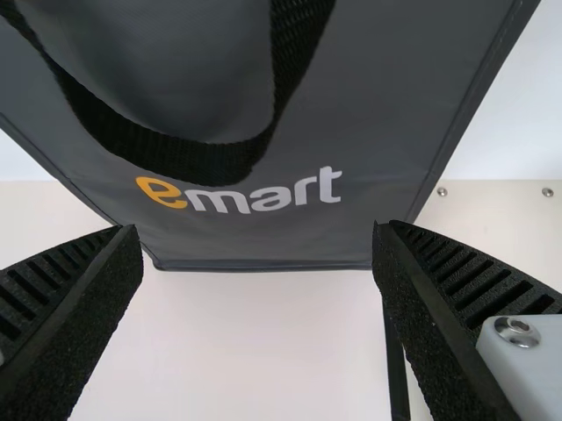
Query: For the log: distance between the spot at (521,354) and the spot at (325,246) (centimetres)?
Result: Somewhere around 30.2 centimetres.
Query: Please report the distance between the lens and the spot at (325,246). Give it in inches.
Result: The depth is 14.1 inches.
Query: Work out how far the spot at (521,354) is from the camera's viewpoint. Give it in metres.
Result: About 0.057 metres from the camera.
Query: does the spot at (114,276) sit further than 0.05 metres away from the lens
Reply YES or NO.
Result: YES
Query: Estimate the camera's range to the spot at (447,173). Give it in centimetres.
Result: Its depth is about 46.7 centimetres.
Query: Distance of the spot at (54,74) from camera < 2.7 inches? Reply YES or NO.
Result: NO
